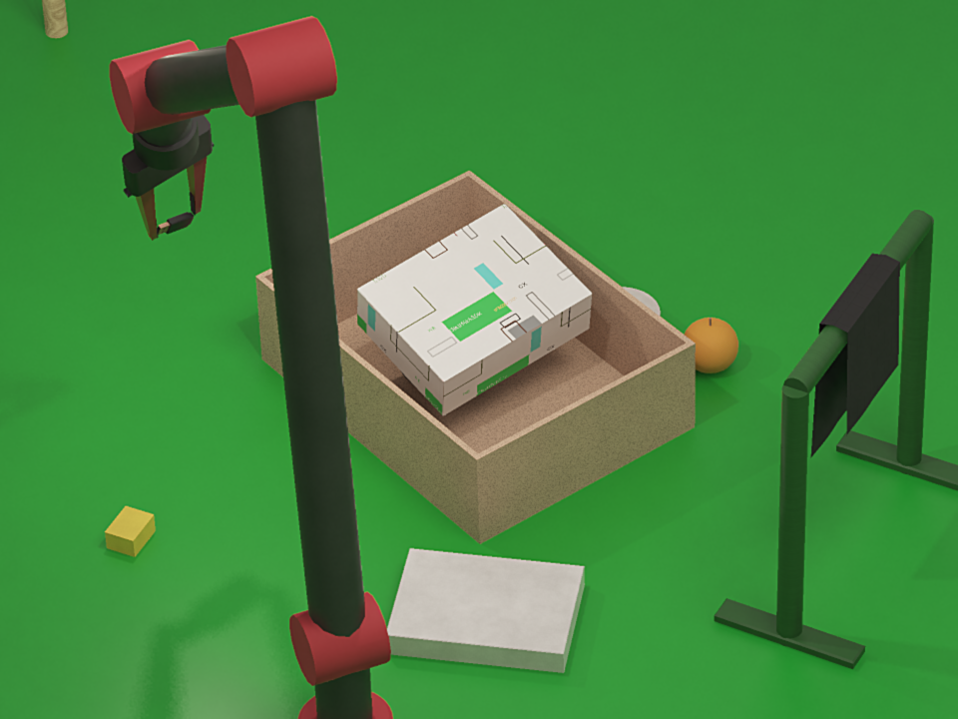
(1) What's the camera depth reading for the box located at (473, 309), in meters? Number only.
Solution: 4.75
(2) I want to know how far the block located at (130, 531) is from the camera. Answer in meters. Number only.
Solution: 4.66
(3) Could you estimate how far pixel (378, 615) is from the camera, in meters? Number only.
Solution: 4.33
(4) Measure how far the plug located at (176, 223) and pixel (626, 386) are from each other. Answer in meters. Number only.
Solution: 0.53
